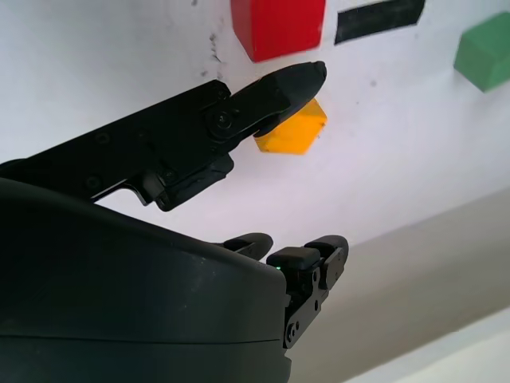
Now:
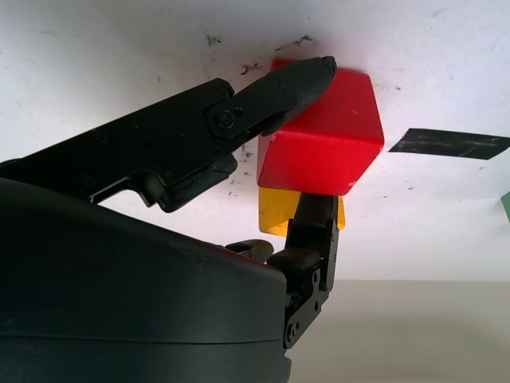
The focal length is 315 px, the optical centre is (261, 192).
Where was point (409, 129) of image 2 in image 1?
[338, 14]
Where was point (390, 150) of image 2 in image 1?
[335, 42]
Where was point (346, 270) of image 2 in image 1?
[371, 221]
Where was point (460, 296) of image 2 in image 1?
[497, 221]
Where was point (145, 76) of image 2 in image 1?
[128, 37]
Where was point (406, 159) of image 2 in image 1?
[352, 49]
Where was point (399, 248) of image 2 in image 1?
[403, 168]
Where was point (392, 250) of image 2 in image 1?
[399, 174]
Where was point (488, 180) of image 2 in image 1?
[431, 48]
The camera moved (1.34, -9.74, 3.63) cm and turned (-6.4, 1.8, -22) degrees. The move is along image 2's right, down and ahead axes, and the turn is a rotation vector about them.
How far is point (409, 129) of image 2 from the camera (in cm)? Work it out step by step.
Same point in image 1: (338, 14)
Lens distortion: small
With the camera's turn undone = (338, 14) rotated by (6.4, -1.8, 22) degrees = (404, 11)
Disparity in y = 11 - 129 = -118 px
Pixels from centre = 11 - 192 = -181 px
Depth = (focal length * move down - pixels from centre * move ahead) / disparity = (315 * (-9.74) - (-181) * 3.63) / (-118) = (-3068.1 - (-657.03)) / (-118) = -2411.07 / (-118) = 20.4 cm
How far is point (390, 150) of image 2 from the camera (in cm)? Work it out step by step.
Same point in image 1: (335, 42)
Lens distortion: small
With the camera's turn undone = (335, 42) rotated by (6.4, -1.8, 22) degrees = (388, 39)
Disparity in y = 39 - 150 = -111 px
Pixels from centre = 39 - 192 = -153 px
Depth = (focal length * move down - pixels from centre * move ahead) / disparity = (315 * (-9.74) - (-153) * 3.63) / (-111) = (-3068.1 - (-555.39)) / (-111) = -2512.71 / (-111) = 22.6 cm
